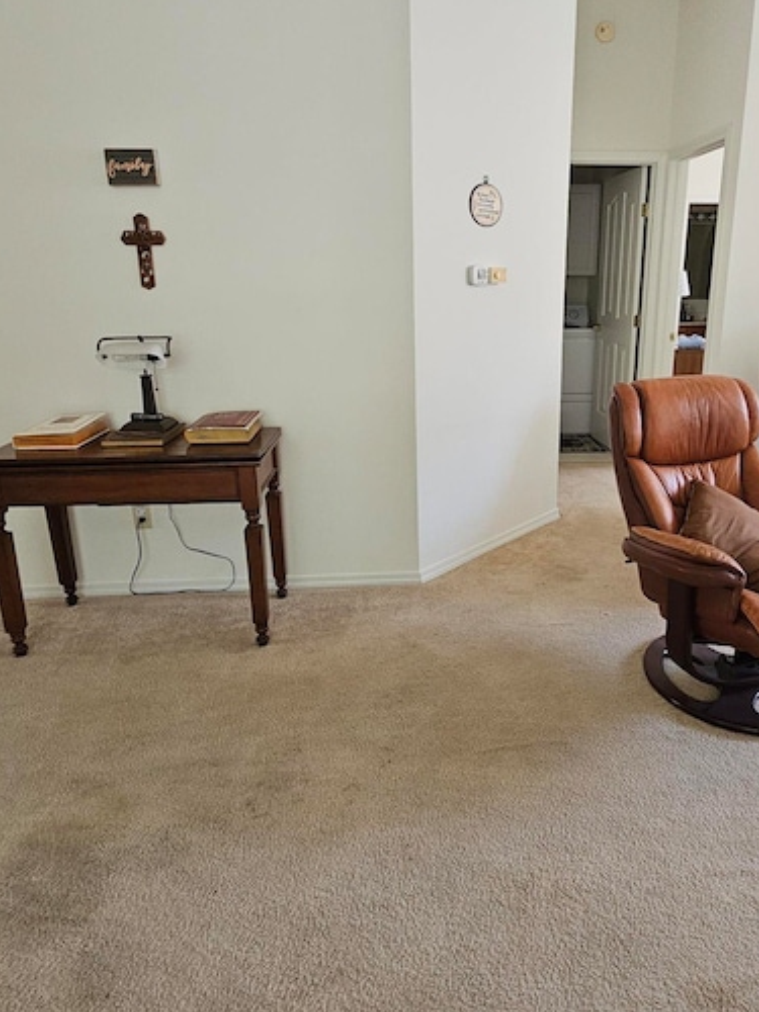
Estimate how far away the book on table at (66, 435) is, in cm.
237.3
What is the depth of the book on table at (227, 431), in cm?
246.7
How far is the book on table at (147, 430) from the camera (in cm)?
254.9
